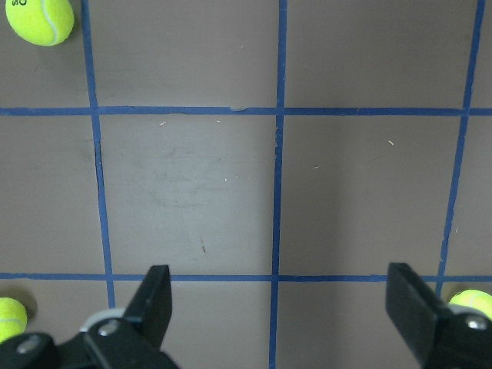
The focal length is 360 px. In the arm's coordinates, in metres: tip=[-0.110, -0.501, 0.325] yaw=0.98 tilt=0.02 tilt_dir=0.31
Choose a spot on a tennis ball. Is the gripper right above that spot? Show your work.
Tennis ball: pixel (43, 22)
Spot straight below the gripper: (262, 158)
Offset right in the picture ≈ -0.236 m
Offset up in the picture ≈ 0.160 m
Picture right, in the arm's axes = (cos(yaw), sin(yaw)) = (cos(0.98), sin(0.98)) = (0.557, 0.830)
Picture up, in the arm's axes = (-sin(yaw), cos(yaw)) = (-0.830, 0.557)
Move = offset right * picture right + offset up * picture up = -0.236 * (0.557, 0.830) + 0.160 * (-0.830, 0.557) = (-0.264, -0.107) m
Goal = tip + move = (-0.110, -0.501) + (-0.264, -0.107) = (-0.374, -0.608) m
Distance to move = sqrt((-0.264)^2 + (-0.107)^2) = 0.285 m
Lined up (within 0.02 m)? 0.285 >= 0.02, so no
